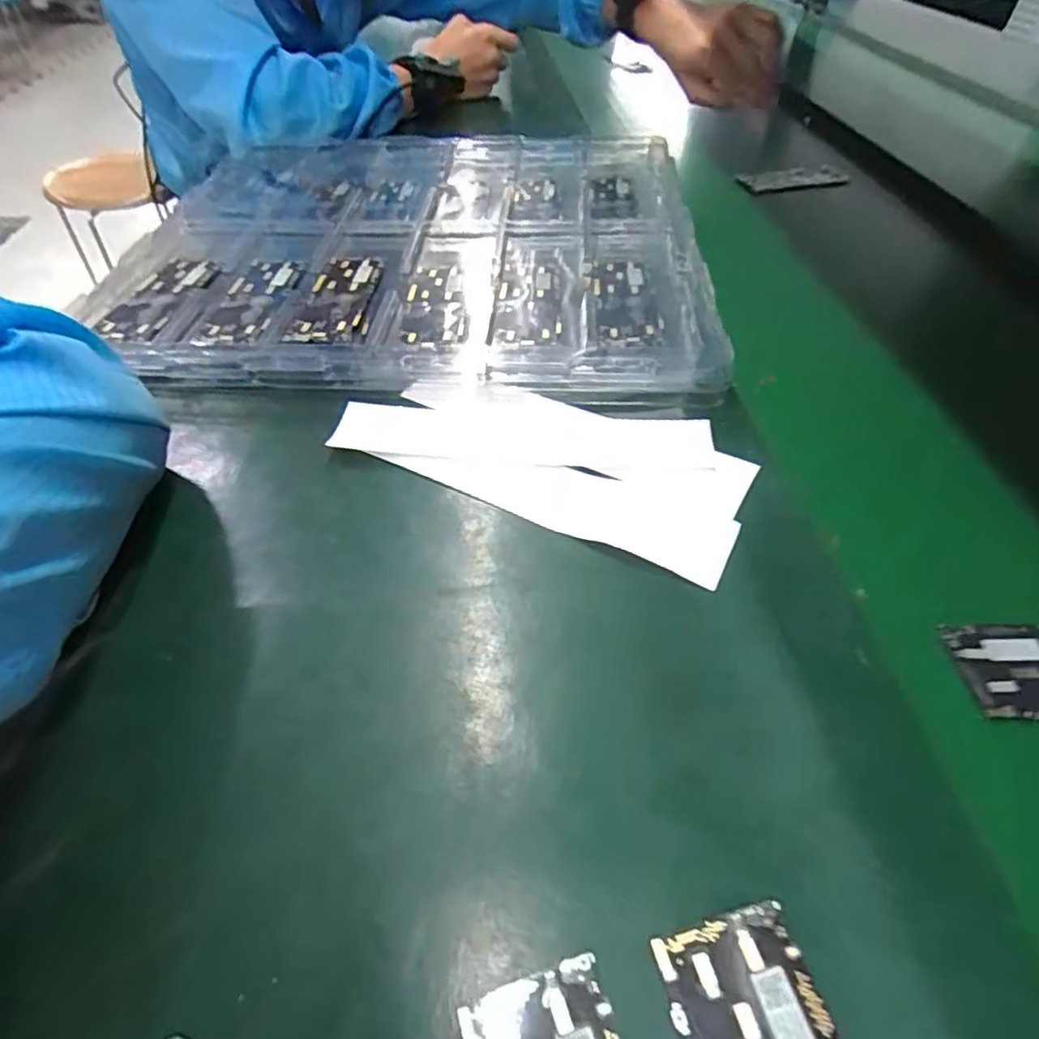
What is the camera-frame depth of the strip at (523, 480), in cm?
34.0
